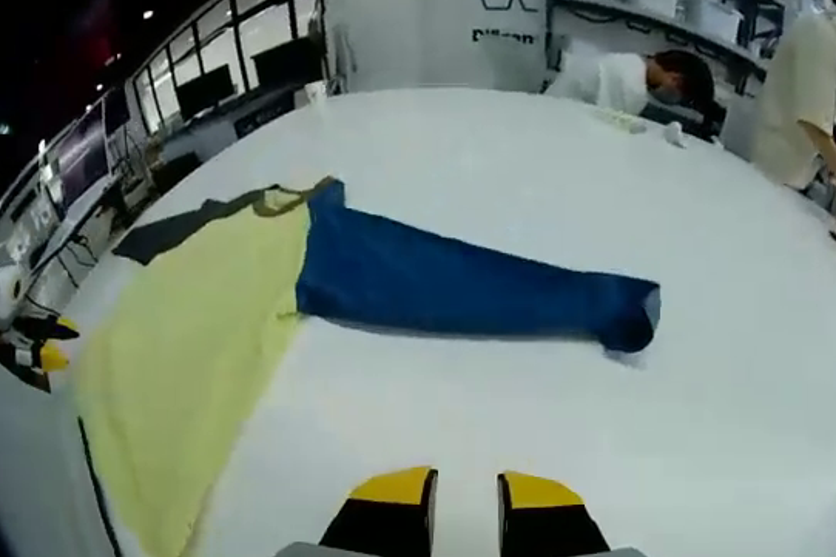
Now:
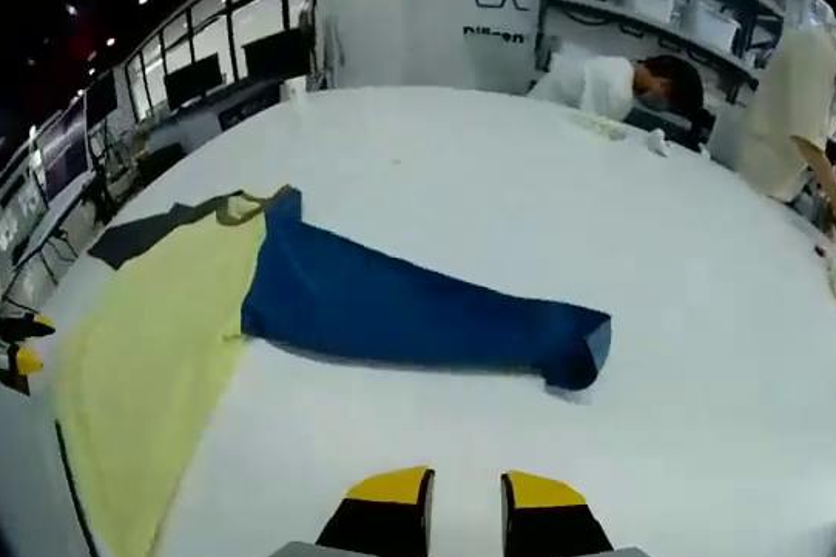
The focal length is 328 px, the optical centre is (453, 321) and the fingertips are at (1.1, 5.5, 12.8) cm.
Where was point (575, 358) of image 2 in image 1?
[631, 322]
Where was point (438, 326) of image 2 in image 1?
[500, 296]
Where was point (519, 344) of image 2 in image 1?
[574, 313]
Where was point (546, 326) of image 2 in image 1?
[600, 295]
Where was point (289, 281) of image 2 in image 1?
[342, 262]
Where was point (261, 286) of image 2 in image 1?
[313, 267]
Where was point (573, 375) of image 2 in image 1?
[628, 338]
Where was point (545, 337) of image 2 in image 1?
[599, 304]
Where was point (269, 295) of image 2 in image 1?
[322, 275]
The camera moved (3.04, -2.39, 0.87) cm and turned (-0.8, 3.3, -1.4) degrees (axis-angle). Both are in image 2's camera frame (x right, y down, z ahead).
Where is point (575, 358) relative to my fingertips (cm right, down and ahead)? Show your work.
Same point in image 1: (631, 322)
Lens distortion: noticeable, but triangulation still works here
With the camera's turn undone = (631, 322) rotated by (0.8, -3.3, 1.4) degrees = (607, 321)
Parallax in y = 321 - 358 = -37 px
Pixels from centre = 321 - 321 = 0 px
Depth = (focal length * move down - pixels from centre * move ahead) / parallax = (328 * (-2.39) - 0 * 0.87) / (-37) = (-783.92 - 0) / (-37) = -783.92 / (-37) = 21.2 cm
Right of the camera ~ 8.3 cm
Down from the camera ~ 2.5 cm
Offset = (right, down, depth) - fingertips = (8.3, 2.5, 21.2) - (1.1, 5.5, 12.8) = (7.2, -3.0, 8.4) cm
If I closed now, would that point be between the fingertips? no
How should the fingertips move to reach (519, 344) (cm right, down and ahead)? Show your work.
Same point in image 1: (574, 313)
Lens distortion: too large to triangulate
Depth by eye ~ 22.2 cm
Right of the camera = (x - centre x) * depth / focal length = (519 - 453) * 22.2 / 328 = 4.5 cm
Down from the camera = (y - centre y) * depth / focal length = (344 - 321) * 22.2 / 328 = 1.6 cm
Offset = (right, down, depth) - fingertips = (4.5, 1.6, 22.2) - (1.1, 5.5, 12.8) = (3.4, -3.9, 9.4) cm
If I closed now, would that point be between the fingertips? no
